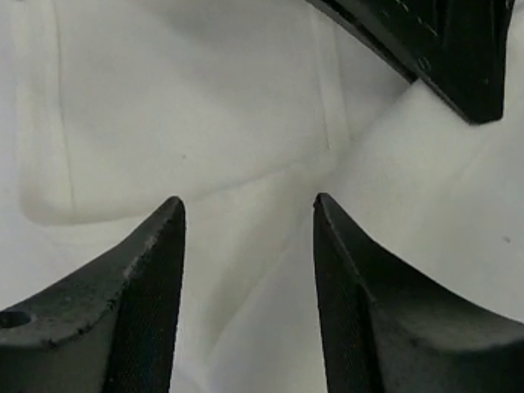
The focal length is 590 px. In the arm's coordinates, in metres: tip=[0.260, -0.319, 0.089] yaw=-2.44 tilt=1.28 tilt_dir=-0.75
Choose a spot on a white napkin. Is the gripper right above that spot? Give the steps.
White napkin: at (187, 80)
Spot straight below the gripper: (327, 259)
Gap right in the picture ≈ -0.059 m
Gap up in the picture ≈ 0.082 m
Picture right, in the arm's axes = (cos(yaw), sin(yaw)) = (cos(-2.44), sin(-2.44)) = (-0.764, -0.645)
Picture up, in the arm's axes = (-sin(yaw), cos(yaw)) = (0.645, -0.764)
Move = gap right × picture right + gap up × picture up = -0.059 × (-0.764, -0.645) + 0.082 × (0.645, -0.764) = (0.098, -0.025) m
Target = tip + move = (0.260, -0.319) + (0.098, -0.025) = (0.358, -0.344) m
Length of the move = √(0.098² + (-0.025)²) = 0.101 m
Lined up (within 0.02 m)? 0.101 ≥ 0.02, so no
